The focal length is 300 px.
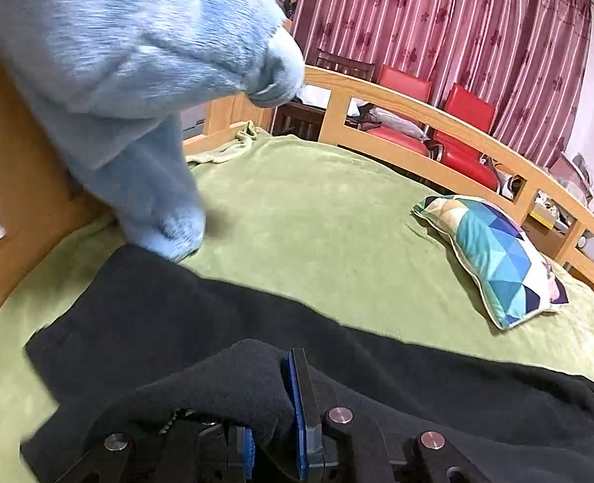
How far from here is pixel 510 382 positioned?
0.301 m

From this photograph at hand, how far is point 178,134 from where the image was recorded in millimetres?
408

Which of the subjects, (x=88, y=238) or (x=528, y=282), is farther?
(x=528, y=282)

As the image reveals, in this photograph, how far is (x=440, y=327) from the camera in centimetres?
38.7

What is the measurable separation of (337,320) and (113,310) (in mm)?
251

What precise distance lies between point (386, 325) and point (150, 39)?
0.386 meters

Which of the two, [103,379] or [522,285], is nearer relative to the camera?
[103,379]

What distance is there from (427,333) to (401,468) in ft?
1.163

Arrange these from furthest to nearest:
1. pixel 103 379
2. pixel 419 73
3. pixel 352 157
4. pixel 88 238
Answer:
pixel 419 73, pixel 352 157, pixel 88 238, pixel 103 379

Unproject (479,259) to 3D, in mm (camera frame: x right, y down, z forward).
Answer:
(334, 22, 478)

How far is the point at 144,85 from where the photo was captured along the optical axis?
0.180 meters

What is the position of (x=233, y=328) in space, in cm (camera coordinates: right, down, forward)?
(-6.1, 8.4, 27.8)

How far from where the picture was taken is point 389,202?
2.248ft

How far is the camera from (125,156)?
0.304 m

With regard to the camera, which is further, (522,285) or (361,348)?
(522,285)

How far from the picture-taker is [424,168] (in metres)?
0.830

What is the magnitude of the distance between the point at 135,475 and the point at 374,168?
852 millimetres

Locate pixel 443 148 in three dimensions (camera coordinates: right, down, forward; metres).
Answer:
(0.794, -0.526, 1.456)

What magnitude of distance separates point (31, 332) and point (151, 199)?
214 millimetres

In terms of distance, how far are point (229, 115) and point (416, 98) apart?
151.3cm

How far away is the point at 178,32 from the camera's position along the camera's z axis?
0.577 ft

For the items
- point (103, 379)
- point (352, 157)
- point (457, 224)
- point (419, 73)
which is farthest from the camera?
point (419, 73)

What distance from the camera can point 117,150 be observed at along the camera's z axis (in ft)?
0.812
